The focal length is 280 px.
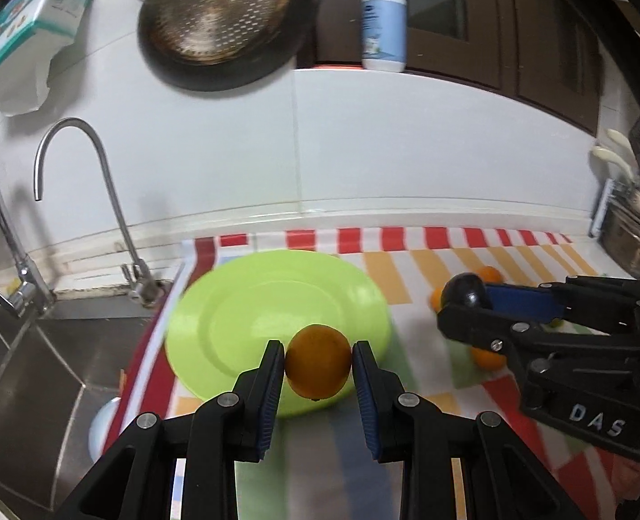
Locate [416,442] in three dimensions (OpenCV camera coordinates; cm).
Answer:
(2.6, 4.7, 5.8)

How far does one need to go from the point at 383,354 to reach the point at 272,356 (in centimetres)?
16.2

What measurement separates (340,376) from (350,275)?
201mm

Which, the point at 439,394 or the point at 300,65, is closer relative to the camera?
the point at 439,394

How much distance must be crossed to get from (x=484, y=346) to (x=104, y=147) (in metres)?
0.482

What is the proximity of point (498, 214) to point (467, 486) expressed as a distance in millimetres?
472

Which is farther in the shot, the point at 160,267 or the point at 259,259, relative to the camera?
the point at 160,267

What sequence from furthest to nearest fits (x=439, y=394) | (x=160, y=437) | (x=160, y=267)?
1. (x=160, y=267)
2. (x=439, y=394)
3. (x=160, y=437)

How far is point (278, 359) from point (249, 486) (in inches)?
4.88

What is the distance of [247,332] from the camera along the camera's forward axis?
0.848 ft

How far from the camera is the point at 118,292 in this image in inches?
13.42

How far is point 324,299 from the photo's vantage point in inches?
11.60

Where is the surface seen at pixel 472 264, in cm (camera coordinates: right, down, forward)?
(21.9, 0.3, 35.5)

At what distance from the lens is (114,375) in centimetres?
33.7

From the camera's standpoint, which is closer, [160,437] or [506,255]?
[160,437]

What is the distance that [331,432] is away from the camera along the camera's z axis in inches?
6.92

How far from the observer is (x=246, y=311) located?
0.923ft

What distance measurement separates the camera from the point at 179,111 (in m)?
0.290

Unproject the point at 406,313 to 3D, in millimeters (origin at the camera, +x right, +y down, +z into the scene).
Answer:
(92, 56, 280)

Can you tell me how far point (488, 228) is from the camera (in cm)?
41.7

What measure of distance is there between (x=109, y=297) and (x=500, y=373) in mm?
516

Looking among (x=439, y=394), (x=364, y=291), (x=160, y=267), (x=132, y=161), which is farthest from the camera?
(x=160, y=267)

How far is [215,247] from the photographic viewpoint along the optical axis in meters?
0.379
